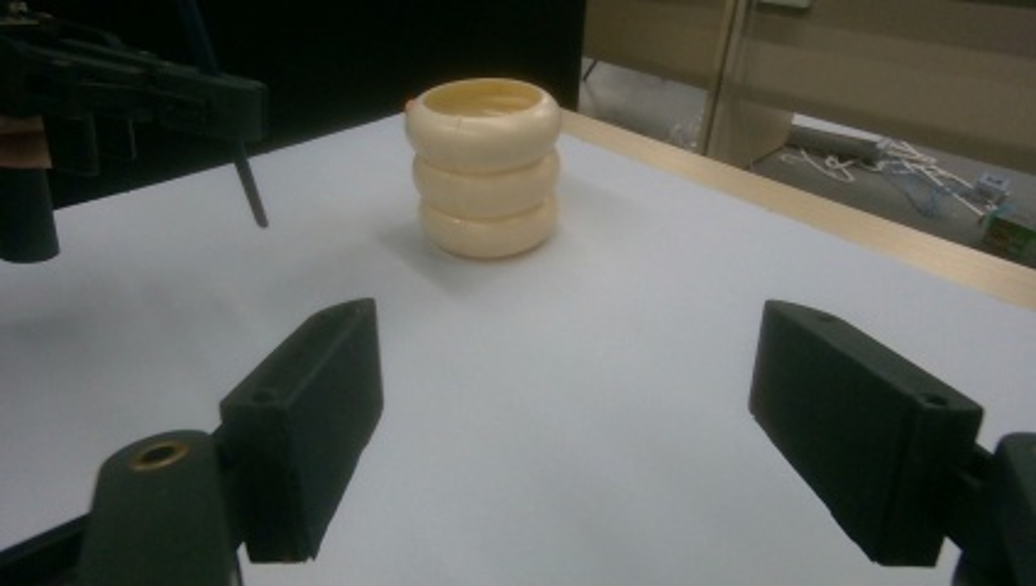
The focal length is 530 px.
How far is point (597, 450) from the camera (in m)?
0.25
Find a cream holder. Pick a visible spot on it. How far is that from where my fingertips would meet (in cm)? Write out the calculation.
Where the fingertips would meet: pixel (558, 333), depth ~ 11.2 cm
Cream holder: pixel (485, 123), depth ~ 30.9 cm
Forward = object depth - fingertip depth = 30.9 - 11.2 = 19.7 cm
Right of the fingertips ~ -2.7 cm
Down from the fingertips ~ -10.8 cm
Distance = sqrt(forward**2 + right**2 + down**2) = sqrt(19.7**2 + (-2.7)**2 + (-10.8)**2) = 22.6 cm
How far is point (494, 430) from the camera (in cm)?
25.5
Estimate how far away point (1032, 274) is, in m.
0.38
